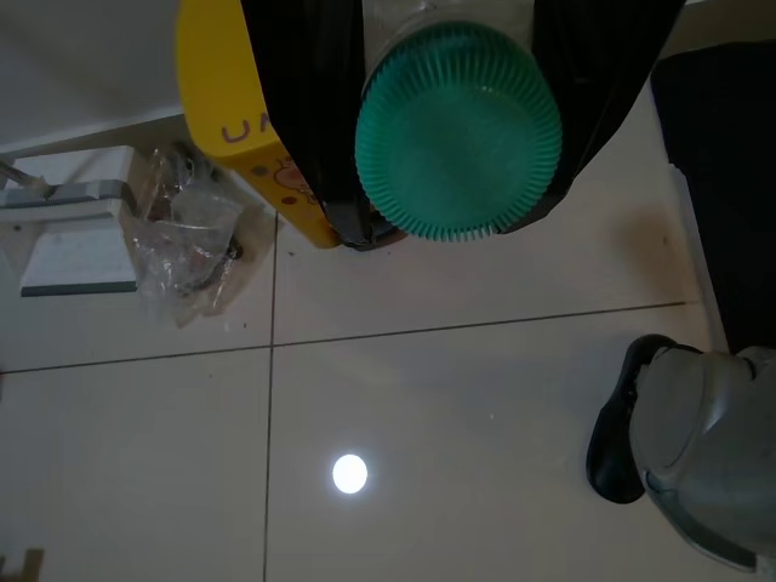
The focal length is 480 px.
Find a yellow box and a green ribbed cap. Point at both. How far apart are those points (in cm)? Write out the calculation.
Yellow box: pixel (223, 109), depth ≈ 42.5 cm
Green ribbed cap: pixel (458, 130), depth ≈ 6.6 cm
Gap in the image plane ≈ 21.3 cm
Depth gap = 42.5 - 6.6 = 35.9 cm
Total distance = √(gap in the image plane² + depth gap²) = √(21.3² + 35.9²) = 41.7 cm
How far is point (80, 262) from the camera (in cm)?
72.7
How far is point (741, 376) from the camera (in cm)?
22.7
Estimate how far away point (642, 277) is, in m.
0.55
